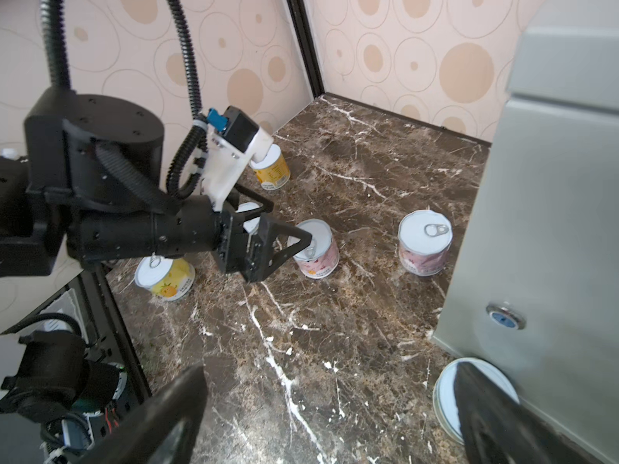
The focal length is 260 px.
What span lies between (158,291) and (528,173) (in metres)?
0.541

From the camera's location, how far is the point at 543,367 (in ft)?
0.657

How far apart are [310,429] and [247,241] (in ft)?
0.805

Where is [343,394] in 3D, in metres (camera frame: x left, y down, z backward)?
(-0.047, 0.202, -0.344)

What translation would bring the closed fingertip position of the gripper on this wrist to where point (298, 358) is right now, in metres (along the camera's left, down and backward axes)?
(0.021, 0.125, -0.293)

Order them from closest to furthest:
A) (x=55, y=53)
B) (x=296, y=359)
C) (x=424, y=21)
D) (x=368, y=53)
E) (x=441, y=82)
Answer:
(x=55, y=53)
(x=296, y=359)
(x=424, y=21)
(x=441, y=82)
(x=368, y=53)

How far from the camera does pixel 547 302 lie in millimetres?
146

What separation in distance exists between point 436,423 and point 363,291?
7.02 inches

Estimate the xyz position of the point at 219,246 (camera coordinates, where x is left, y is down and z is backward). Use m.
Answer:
(0.092, 0.014, -0.278)

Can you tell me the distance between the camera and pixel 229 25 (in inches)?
23.69

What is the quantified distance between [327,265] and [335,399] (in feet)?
0.579

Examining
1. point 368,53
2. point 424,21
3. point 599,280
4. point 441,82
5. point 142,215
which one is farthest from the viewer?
point 368,53

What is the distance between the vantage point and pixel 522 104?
87mm

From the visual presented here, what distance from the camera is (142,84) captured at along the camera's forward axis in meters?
0.553

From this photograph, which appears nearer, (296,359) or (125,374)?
(296,359)

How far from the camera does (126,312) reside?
1.759ft

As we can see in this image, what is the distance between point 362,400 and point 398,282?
16.2cm

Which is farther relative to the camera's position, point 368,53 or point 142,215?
point 368,53

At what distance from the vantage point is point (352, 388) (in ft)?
1.133

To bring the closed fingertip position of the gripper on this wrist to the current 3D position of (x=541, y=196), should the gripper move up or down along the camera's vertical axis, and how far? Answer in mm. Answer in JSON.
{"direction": "up", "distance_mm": 64}

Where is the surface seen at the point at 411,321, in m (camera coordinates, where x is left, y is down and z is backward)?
(-0.148, 0.120, -0.365)

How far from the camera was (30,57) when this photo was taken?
0.460 m

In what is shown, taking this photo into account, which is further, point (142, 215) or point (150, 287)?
point (150, 287)

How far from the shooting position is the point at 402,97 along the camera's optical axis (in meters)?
0.619

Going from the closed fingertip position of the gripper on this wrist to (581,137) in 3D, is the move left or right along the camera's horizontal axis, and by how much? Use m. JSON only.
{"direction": "right", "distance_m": 0.086}

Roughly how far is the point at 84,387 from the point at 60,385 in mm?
44

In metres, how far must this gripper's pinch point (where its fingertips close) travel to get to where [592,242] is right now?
0.124
